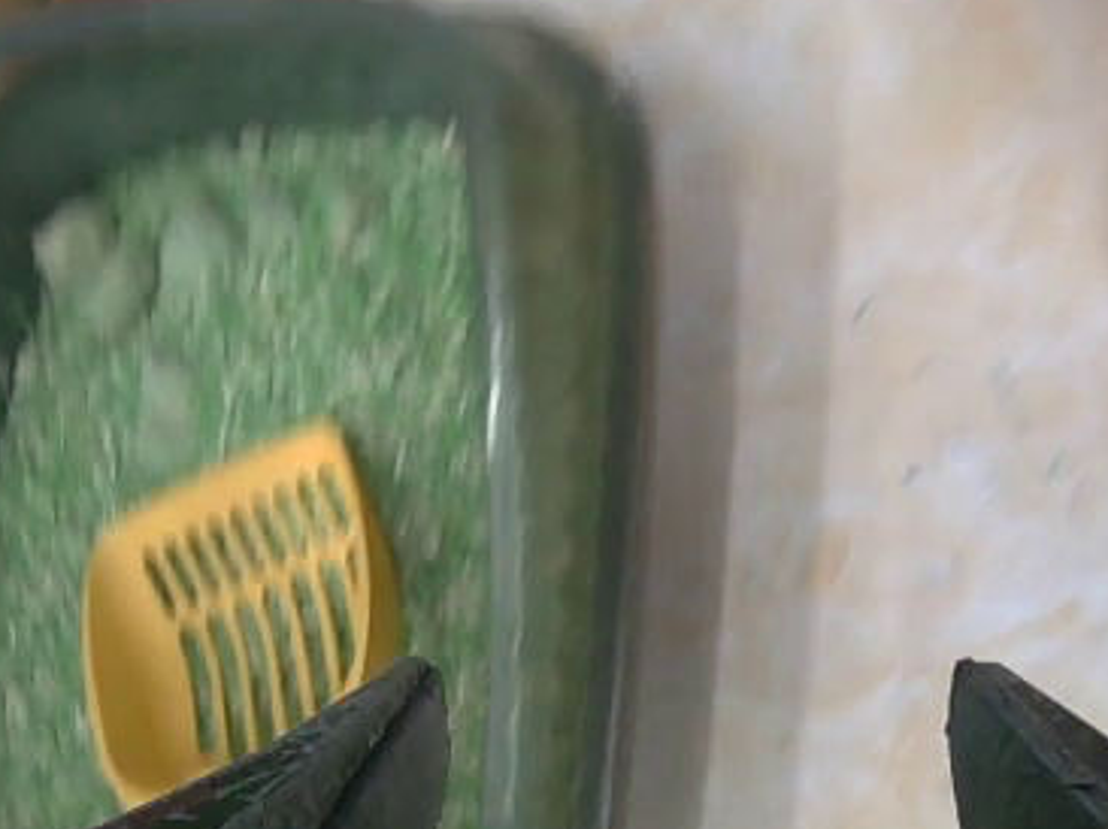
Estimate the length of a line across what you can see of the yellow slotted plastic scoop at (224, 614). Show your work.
Physical size ≈ 10.3 cm
Edge pixels: (87, 679), (386, 539)
Size in the image = √((386 - 87)² + (679 - 539)²) = 330 px
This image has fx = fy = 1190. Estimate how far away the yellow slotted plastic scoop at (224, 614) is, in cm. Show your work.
Depth = focal length · physical size / size in the image = 1190 · 10.3 / 330 = 37.1 cm
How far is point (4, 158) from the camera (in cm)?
40.2
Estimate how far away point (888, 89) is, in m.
0.40
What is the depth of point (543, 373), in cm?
31.0
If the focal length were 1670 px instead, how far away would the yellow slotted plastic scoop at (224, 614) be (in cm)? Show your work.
Depth = focal length · physical size / size in the image = 1670 · 10.3 / 330 = 52.1 cm
